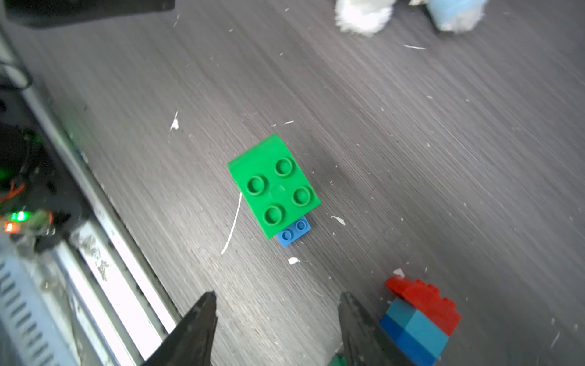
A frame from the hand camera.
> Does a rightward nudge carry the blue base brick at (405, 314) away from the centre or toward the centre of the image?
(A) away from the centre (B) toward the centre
(A)
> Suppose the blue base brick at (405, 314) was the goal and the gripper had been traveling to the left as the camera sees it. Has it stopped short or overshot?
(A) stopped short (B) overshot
(B)
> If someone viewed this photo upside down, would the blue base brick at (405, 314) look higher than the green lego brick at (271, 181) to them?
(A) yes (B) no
(A)
